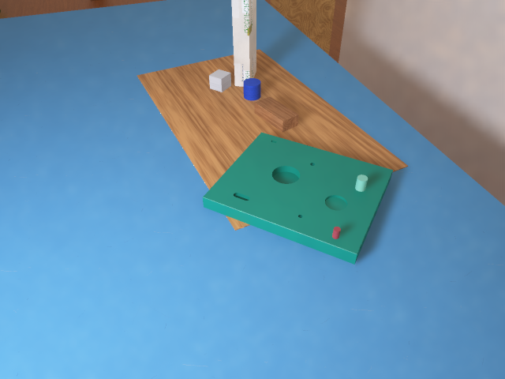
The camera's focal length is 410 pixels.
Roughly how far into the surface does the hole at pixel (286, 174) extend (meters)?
About 0.01 meters
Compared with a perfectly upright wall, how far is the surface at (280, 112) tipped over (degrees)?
About 90 degrees
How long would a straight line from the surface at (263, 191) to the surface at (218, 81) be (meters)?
About 0.29 meters
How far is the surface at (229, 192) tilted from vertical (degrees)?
About 89 degrees
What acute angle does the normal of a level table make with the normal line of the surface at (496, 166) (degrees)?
About 90 degrees
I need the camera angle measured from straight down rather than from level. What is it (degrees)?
About 48 degrees
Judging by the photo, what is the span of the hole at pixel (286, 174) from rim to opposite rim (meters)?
About 0.04 meters
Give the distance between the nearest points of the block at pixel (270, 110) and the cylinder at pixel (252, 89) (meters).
About 0.03 meters
